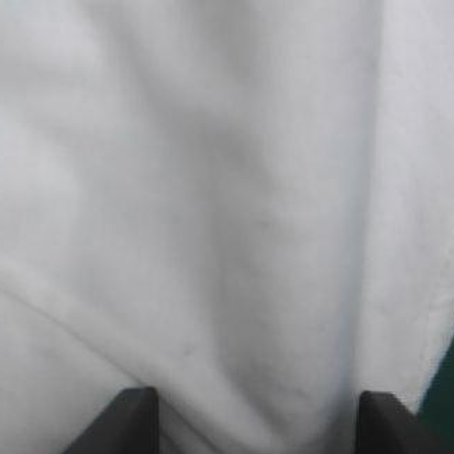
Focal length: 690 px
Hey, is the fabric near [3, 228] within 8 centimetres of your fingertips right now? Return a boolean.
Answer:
true
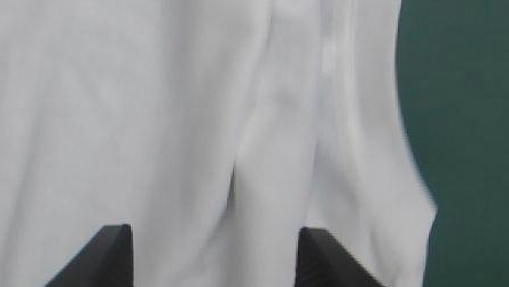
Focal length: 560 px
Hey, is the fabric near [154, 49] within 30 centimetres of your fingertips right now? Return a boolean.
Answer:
true
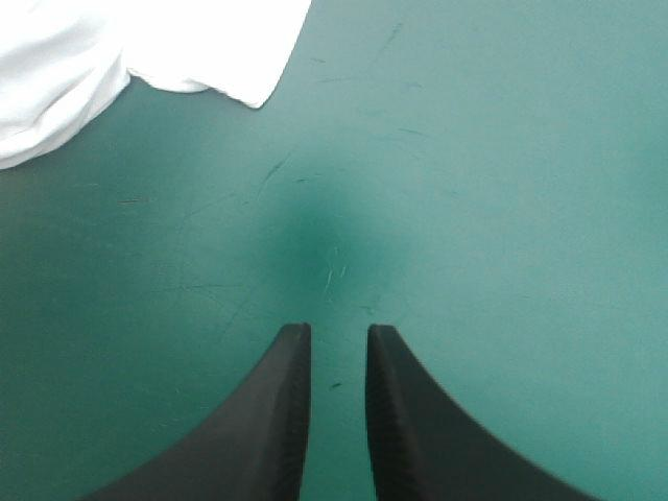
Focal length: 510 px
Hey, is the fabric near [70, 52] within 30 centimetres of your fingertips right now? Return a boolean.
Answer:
true
